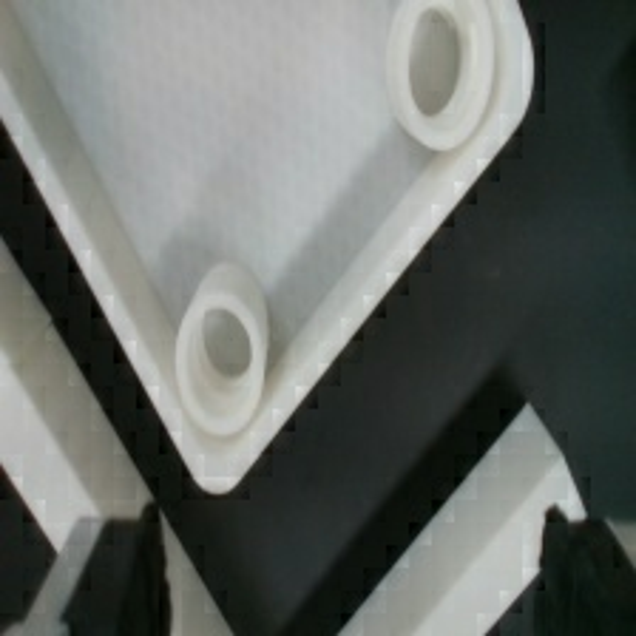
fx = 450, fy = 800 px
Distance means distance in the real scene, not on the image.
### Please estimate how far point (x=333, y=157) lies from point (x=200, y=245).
approx. 5.9 centimeters

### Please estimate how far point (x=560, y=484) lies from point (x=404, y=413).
approx. 6.4 centimeters

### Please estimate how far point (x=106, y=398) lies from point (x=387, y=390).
approx. 12.4 centimeters

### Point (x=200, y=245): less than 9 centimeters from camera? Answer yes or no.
no

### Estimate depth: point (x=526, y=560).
approx. 18.6 centimeters

